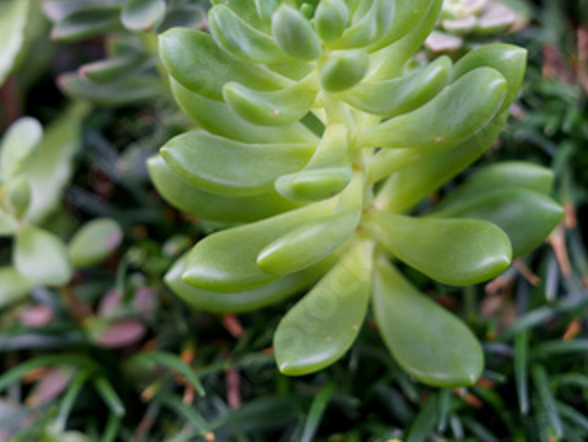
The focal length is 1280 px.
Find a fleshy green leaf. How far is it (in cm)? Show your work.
Pixel: (243, 297)
Edge pixels: (175, 293), (333, 263)
Apparent span = sqrt((333 - 175)**2 + (293 - 263)**2) = 161 px
True span ~ 3.4 cm
Distance from the camera = focal length * true span / apparent span = 1280 * 3.4 / 161 = 27.0 cm
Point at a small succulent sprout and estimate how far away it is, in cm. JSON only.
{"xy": [343, 149], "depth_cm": 25.0}
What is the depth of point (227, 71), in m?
0.25
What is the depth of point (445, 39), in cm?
27.0
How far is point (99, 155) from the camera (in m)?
0.33
